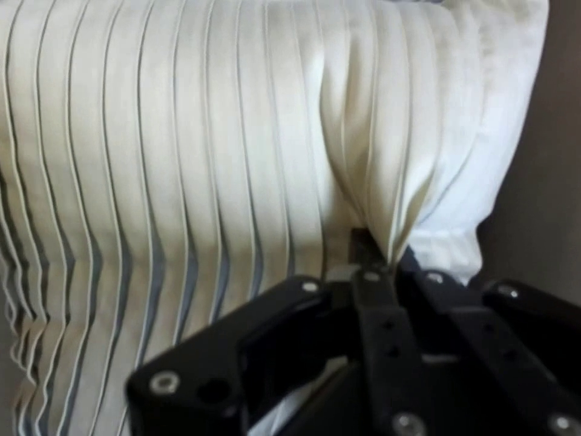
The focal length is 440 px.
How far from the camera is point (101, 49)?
0.571 ft

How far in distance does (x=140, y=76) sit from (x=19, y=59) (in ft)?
0.168

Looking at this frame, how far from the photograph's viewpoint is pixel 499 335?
95 mm

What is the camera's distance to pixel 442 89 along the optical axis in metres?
0.156

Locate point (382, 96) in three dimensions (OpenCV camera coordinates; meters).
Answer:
(0.032, -0.042, 0.155)

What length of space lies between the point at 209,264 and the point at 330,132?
7.0cm

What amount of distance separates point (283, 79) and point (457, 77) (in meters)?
0.062

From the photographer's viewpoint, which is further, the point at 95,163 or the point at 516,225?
the point at 516,225

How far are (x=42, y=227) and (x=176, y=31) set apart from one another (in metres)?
0.100

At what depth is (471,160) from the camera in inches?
6.29

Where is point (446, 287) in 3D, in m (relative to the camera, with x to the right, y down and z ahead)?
(0.044, 0.019, 0.124)

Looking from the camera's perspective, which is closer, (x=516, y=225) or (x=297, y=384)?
(x=297, y=384)

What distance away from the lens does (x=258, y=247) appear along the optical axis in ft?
0.568

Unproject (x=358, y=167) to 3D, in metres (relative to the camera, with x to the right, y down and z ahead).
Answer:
(0.024, -0.018, 0.157)

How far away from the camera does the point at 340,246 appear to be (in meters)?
0.170

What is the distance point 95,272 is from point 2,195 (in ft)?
0.168

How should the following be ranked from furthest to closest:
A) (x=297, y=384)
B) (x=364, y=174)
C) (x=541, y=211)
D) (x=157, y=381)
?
(x=541, y=211)
(x=364, y=174)
(x=297, y=384)
(x=157, y=381)

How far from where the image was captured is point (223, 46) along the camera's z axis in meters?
0.170

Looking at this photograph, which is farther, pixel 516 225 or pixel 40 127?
pixel 516 225

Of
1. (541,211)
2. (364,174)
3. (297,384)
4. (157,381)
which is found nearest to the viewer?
(157,381)

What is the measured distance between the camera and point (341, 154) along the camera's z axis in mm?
160

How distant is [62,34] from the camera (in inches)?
6.95
